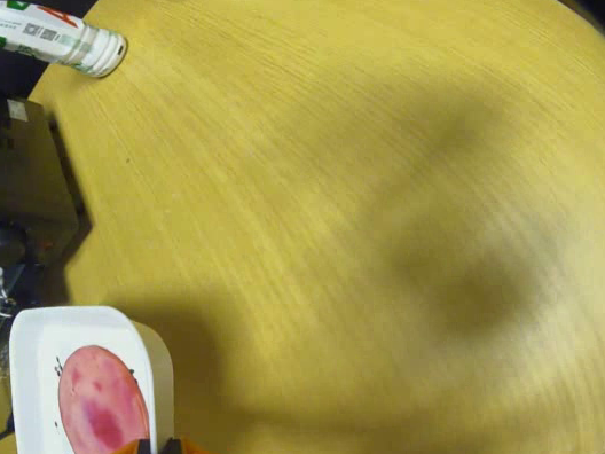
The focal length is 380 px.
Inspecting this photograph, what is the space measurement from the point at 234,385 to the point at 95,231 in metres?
0.203

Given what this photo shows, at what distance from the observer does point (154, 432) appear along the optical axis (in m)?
0.111

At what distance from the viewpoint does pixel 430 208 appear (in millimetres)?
180

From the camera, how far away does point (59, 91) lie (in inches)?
14.83

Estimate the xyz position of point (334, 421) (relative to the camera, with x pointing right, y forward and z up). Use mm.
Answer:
(26, 184, -119)

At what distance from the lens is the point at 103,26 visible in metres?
0.354

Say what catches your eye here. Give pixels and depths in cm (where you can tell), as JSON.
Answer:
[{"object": "white bottle", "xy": [33, 36], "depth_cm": 23.6}, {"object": "wooden table", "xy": [394, 208], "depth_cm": 18.8}, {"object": "white plate", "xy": [45, 402]}]

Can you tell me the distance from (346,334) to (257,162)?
0.410 feet

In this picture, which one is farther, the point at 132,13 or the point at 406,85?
the point at 132,13

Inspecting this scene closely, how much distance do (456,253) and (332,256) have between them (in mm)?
66

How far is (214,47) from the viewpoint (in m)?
0.259

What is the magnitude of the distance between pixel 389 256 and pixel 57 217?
10.02 inches

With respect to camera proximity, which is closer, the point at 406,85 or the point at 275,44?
the point at 406,85

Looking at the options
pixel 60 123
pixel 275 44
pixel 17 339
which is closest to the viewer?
pixel 17 339

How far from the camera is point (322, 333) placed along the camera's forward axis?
195 millimetres

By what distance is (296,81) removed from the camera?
0.731 ft

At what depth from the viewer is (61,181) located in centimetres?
28.5

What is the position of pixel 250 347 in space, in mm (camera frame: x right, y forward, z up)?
(-29, 214, -83)
